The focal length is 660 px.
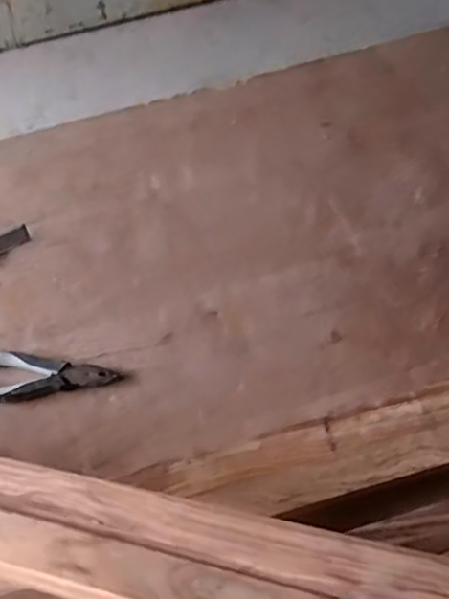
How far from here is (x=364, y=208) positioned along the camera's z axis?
2.949 ft

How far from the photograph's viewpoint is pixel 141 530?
1.770 feet

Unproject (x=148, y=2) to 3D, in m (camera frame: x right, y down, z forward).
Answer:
(-0.226, -0.860, 1.948)

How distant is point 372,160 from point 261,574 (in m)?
0.62

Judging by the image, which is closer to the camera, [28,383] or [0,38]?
[28,383]

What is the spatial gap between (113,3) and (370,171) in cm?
129.3

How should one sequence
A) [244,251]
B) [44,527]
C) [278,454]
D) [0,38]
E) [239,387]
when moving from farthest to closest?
[0,38]
[244,251]
[239,387]
[278,454]
[44,527]

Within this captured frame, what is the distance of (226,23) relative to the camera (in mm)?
2057

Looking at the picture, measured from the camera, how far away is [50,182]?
878 mm

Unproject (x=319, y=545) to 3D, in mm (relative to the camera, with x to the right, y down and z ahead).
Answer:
(74, 197, 528)

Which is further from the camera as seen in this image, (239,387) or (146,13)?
(146,13)

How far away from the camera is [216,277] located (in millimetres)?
846

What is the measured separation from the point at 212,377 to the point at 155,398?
0.242ft

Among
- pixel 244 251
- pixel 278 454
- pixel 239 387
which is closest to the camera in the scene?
pixel 278 454

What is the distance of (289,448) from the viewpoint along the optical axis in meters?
0.70

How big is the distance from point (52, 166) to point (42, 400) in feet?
1.09

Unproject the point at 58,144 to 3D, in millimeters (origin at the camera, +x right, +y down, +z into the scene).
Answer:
(-232, -214, 908)

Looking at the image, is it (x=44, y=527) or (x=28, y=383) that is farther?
(x=28, y=383)

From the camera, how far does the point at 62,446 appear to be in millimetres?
744

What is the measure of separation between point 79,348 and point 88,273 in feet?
0.33

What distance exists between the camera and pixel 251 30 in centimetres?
209.1

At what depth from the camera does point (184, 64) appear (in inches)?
83.13

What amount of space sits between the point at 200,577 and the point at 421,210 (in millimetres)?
578
